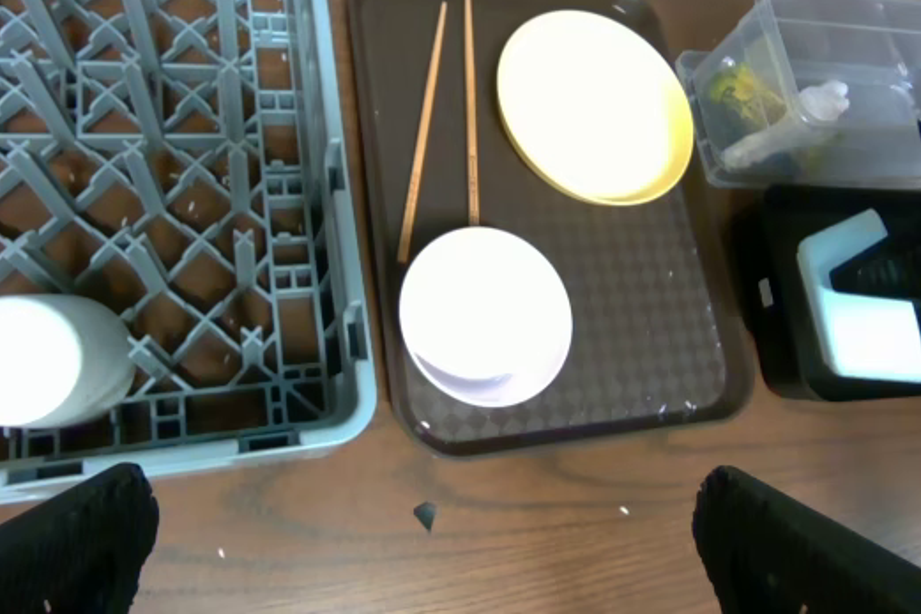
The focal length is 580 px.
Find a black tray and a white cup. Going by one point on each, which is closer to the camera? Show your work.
Black tray: at (654, 374), depth ≈ 44.9 cm
White cup: at (34, 368), depth ≈ 25.0 cm
Comparison: 25.0 < 44.9
Closer: white cup
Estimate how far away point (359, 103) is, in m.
0.442
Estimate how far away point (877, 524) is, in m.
0.471
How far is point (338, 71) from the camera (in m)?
0.445
